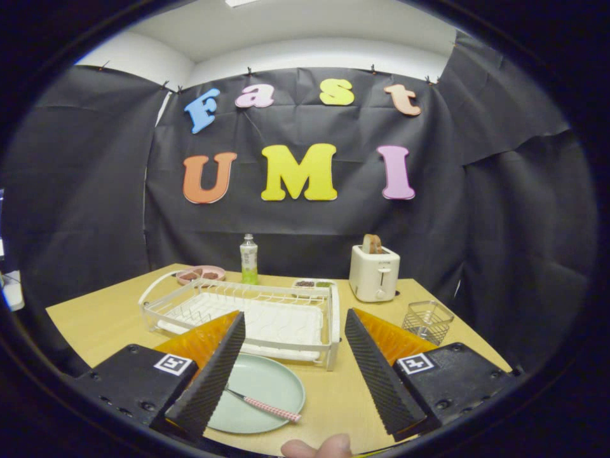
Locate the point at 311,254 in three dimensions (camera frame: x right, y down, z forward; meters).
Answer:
(0.028, 0.131, 0.933)

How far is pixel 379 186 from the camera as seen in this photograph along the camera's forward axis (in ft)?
3.00

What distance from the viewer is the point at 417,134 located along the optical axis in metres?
0.88

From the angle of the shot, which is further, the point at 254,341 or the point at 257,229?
the point at 257,229

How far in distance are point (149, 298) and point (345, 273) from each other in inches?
32.21

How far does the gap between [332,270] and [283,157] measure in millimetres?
662

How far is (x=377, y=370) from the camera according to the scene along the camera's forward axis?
0.231 feet

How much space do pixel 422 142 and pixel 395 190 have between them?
1.254 feet

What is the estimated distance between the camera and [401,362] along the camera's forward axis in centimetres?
6.3

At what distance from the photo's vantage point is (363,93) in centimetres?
91.8

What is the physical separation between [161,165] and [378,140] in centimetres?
122.8

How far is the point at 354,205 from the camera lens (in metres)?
0.92

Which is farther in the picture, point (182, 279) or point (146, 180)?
point (146, 180)

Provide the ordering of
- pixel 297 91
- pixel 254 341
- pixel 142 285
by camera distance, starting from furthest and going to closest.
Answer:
pixel 297 91 > pixel 142 285 > pixel 254 341

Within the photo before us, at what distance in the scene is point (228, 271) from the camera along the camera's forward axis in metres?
0.94

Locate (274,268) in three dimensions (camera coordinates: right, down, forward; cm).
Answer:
(-14.1, 21.0, 94.0)

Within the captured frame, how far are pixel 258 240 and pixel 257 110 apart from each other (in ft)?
2.70

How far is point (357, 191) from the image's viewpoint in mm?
924

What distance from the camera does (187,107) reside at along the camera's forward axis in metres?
0.94

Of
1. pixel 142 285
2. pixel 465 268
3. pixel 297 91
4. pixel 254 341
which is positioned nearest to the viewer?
pixel 254 341

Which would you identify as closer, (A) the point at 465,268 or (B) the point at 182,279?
(B) the point at 182,279

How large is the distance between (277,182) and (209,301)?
673 millimetres

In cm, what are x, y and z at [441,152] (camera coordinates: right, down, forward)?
(76.6, -48.9, 87.2)
